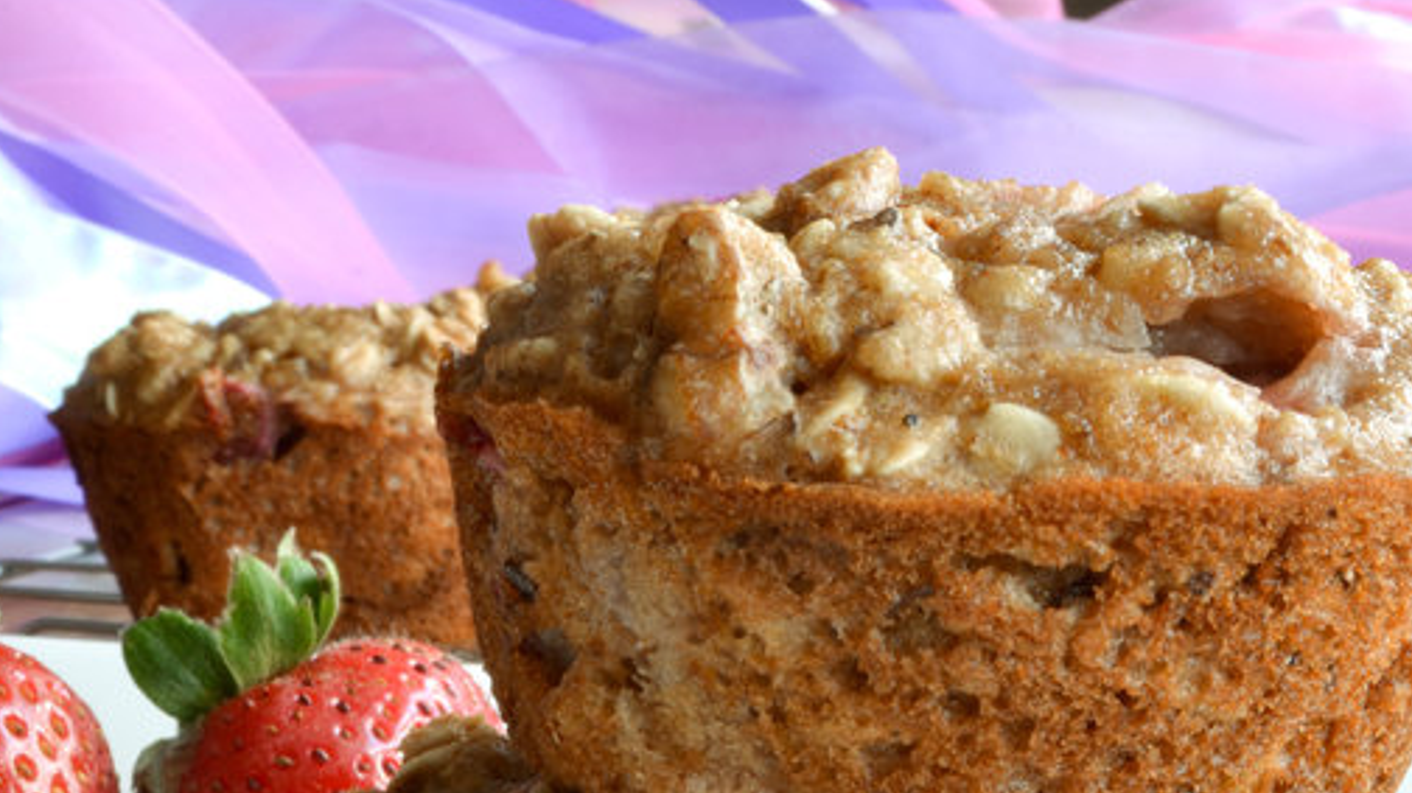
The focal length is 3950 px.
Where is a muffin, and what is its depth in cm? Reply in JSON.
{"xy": [979, 531], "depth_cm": 23.8}
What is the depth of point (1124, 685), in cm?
24.6
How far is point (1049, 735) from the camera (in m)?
0.246
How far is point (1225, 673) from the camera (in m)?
0.248
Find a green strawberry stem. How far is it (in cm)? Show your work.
Pixel: (239, 637)
Edge pixels: (141, 690), (337, 573)
Size in the image = √((337 − 141)² + (690 − 573)²) = 228 px
True size ≈ 2.0 cm
Distance = focal length × true size / size in the image = 3950 × 2.0 / 228 = 34.6 cm
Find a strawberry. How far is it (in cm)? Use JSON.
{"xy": [259, 749], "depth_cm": 33.4}
